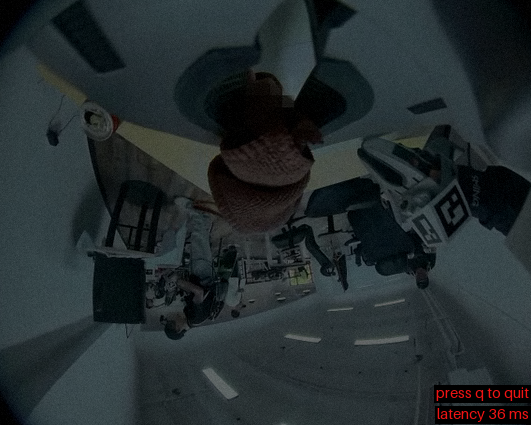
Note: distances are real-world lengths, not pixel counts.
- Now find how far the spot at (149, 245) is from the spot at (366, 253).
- Approx. 208.8 centimetres
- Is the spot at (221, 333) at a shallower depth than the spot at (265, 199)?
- No
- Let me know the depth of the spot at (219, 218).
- Approx. 211.3 centimetres
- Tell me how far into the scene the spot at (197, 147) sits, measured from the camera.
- Approx. 23.9 centimetres
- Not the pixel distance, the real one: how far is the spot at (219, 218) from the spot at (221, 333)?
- Approx. 394.8 centimetres
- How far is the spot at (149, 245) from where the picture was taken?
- Approx. 109.4 centimetres
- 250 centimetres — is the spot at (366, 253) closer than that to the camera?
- Yes
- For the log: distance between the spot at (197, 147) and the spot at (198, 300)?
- Approx. 143.2 centimetres
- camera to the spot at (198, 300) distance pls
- Approx. 115.6 centimetres
